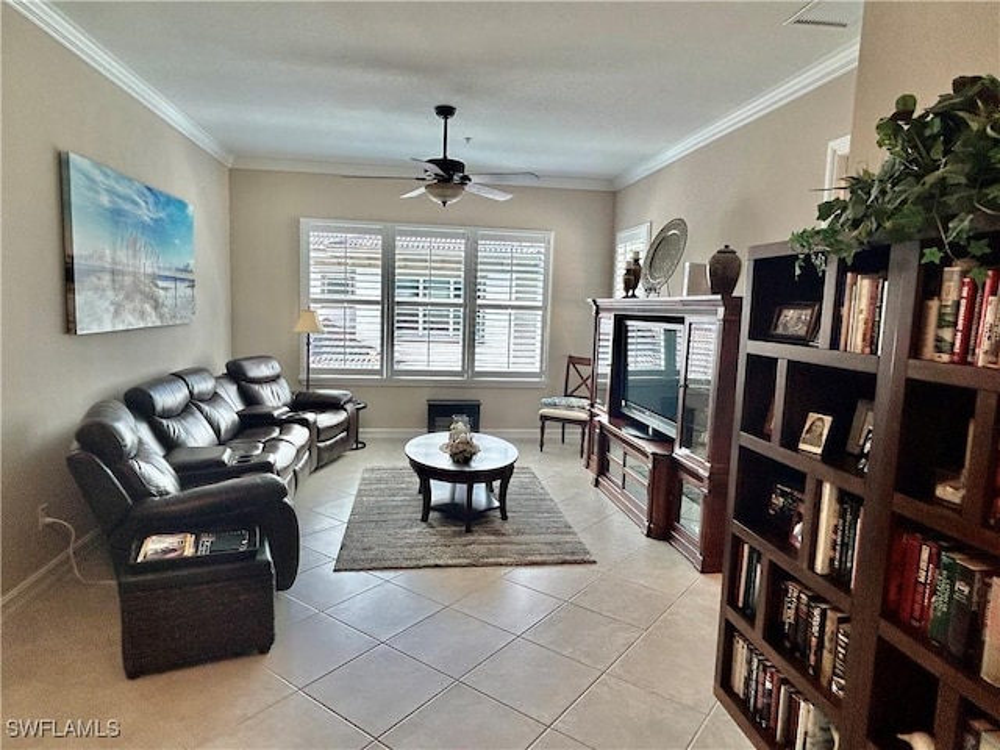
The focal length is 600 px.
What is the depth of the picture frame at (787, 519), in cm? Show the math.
Endpoints: (793, 487), (792, 547)
Physical size ~ 21.7 cm
Size in the image = sqrt((793 - 792)**2 + (547 - 487)**2) = 60 px
Distance from the camera = focal length * physical size / size in the image = 600 * 21.7 / 60 = 217.0 cm
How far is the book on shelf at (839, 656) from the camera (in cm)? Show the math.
Endpoints: (842, 615), (835, 697)
Physical size ~ 25.1 cm
Size in the image = sqrt((842 - 835)**2 + (697 - 615)**2) = 82 px
Distance from the camera = focal length * physical size / size in the image = 600 * 25.1 / 82 = 183.7 cm
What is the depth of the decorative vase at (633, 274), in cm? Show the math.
Endpoints: (635, 250), (628, 297)
Physical size ~ 39.2 cm
Size in the image = sqrt((635 - 628)**2 + (297 - 250)**2) = 48 px
Distance from the camera = focal length * physical size / size in the image = 600 * 39.2 / 48 = 490.0 cm
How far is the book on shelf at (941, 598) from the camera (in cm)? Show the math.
Endpoints: (948, 551), (935, 643)
Physical size ~ 22.9 cm
Size in the image = sqrt((948 - 935)**2 + (643 - 551)**2) = 93 px
Distance from the camera = focal length * physical size / size in the image = 600 * 22.9 / 93 = 147.7 cm
